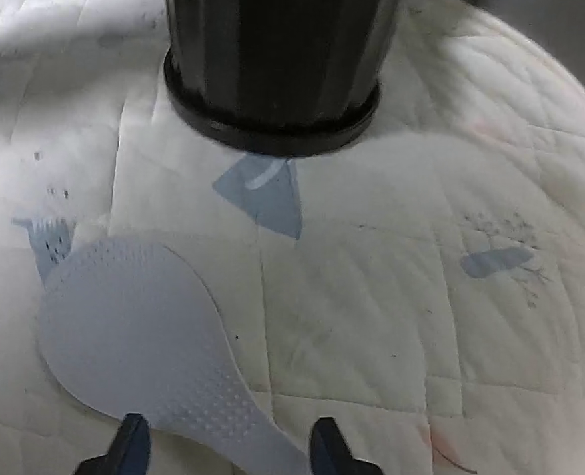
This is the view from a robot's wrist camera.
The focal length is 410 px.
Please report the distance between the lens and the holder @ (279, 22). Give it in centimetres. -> 13.1 cm
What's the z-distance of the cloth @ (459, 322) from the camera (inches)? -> 6.5 in
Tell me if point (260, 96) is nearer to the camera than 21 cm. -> Yes
